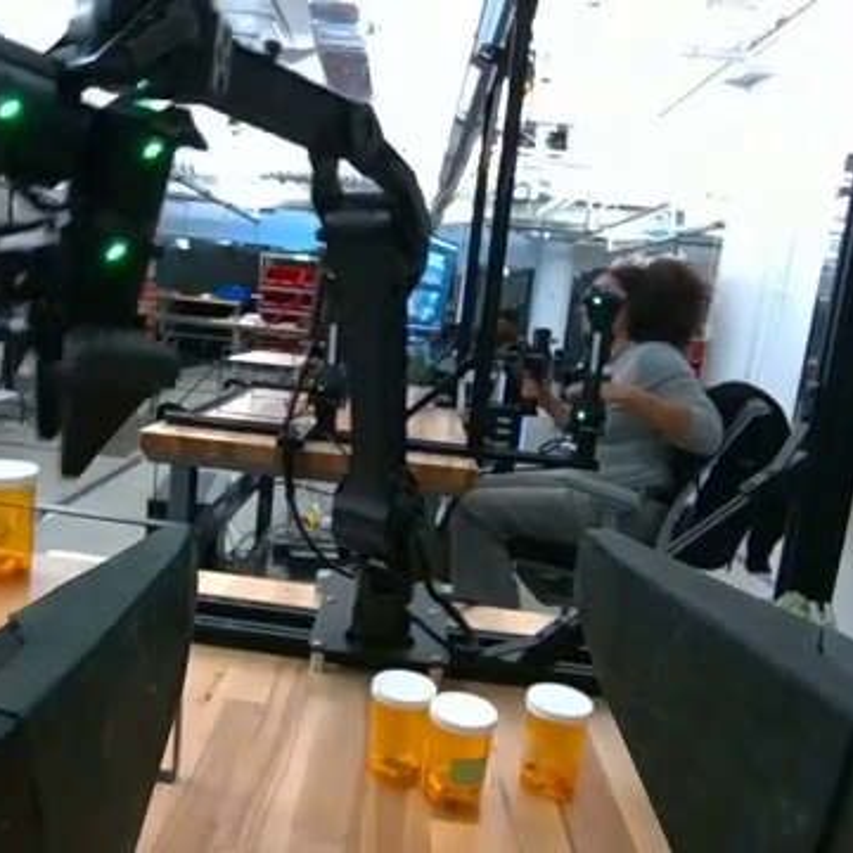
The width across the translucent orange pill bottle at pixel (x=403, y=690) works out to 4 cm.
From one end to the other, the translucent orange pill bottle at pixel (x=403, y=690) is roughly 8 cm.
